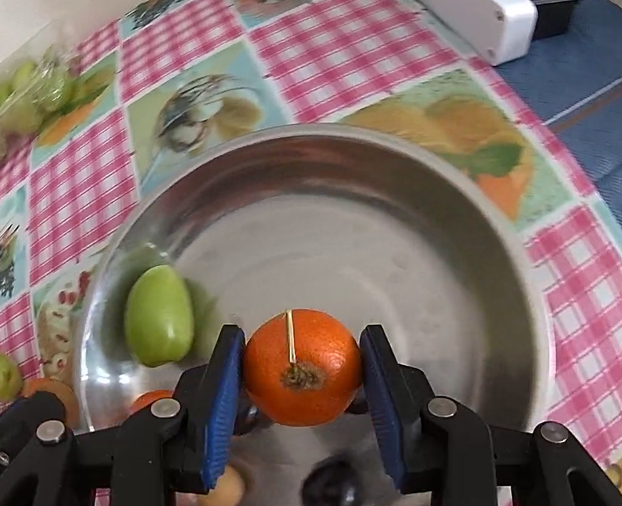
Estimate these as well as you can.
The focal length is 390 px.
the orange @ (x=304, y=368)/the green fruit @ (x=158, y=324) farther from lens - the green fruit
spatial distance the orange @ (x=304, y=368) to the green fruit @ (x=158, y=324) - 10.3 centimeters
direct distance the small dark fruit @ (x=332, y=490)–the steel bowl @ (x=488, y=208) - 13.9 centimeters
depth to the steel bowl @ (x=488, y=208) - 15.4 centimeters
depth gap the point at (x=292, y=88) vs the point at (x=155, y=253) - 3.8 centimeters
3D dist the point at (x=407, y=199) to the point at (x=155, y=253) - 14.3 centimeters
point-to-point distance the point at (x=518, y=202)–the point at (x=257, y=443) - 18.5 centimeters
